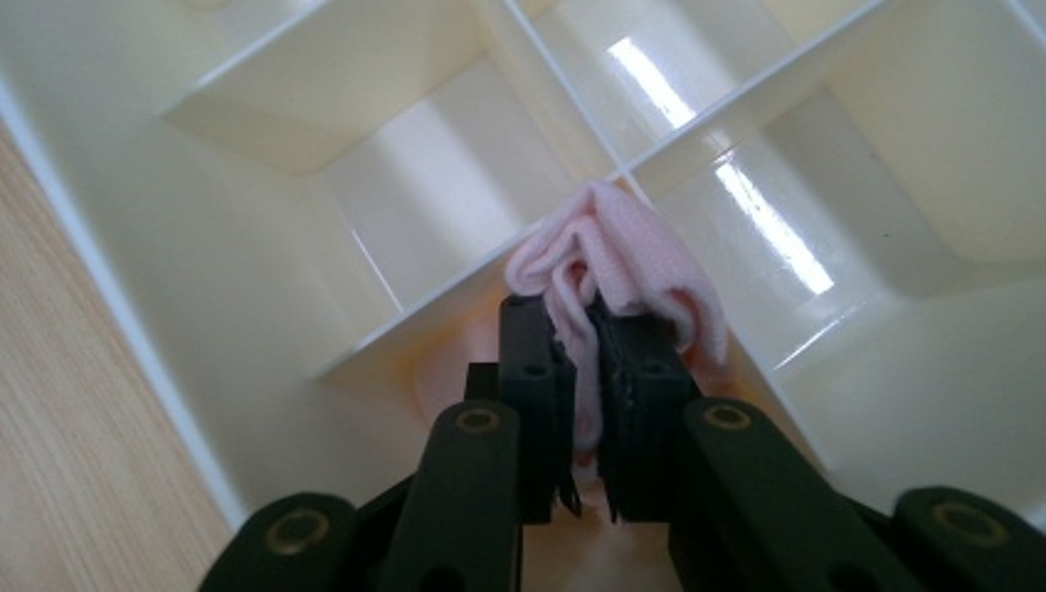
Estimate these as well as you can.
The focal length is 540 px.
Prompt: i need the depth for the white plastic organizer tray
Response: About 5.0 inches.

